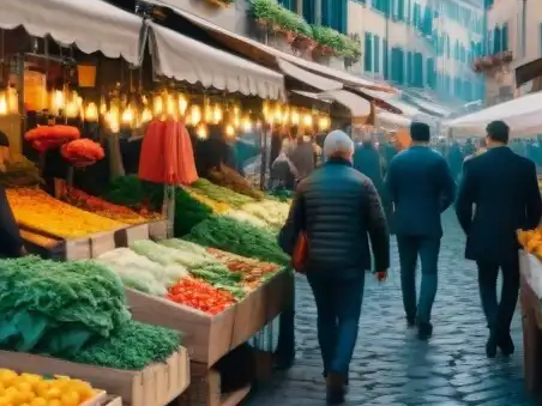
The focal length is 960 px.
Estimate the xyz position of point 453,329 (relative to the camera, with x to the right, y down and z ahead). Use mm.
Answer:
(1894, 1321, 9765)

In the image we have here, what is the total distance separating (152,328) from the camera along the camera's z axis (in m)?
5.39

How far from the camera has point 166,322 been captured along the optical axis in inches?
246

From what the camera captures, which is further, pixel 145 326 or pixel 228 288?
pixel 228 288

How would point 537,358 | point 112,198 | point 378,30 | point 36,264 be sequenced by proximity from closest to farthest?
point 36,264, point 537,358, point 112,198, point 378,30

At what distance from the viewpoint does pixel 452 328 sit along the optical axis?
32.3ft

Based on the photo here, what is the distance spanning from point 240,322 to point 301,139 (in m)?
10.4

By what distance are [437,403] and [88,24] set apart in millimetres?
3626

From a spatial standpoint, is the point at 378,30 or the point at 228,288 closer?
the point at 228,288

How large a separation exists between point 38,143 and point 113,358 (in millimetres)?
4768

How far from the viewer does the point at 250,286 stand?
7459 millimetres

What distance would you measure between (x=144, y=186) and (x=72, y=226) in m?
2.07

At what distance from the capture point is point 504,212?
837cm

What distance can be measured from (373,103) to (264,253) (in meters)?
6.56

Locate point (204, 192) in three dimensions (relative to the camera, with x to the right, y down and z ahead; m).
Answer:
(-0.72, -0.12, 10.76)

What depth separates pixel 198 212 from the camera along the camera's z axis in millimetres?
9813

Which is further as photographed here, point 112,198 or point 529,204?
point 112,198

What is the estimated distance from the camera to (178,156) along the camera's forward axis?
8.91 metres

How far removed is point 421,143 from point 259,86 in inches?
99.8

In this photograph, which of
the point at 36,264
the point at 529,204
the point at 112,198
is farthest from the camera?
the point at 112,198

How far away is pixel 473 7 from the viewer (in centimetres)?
6698

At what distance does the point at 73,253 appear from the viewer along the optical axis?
25.4 ft

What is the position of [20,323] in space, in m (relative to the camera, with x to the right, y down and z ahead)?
(-1.24, 0.61, 4.97)
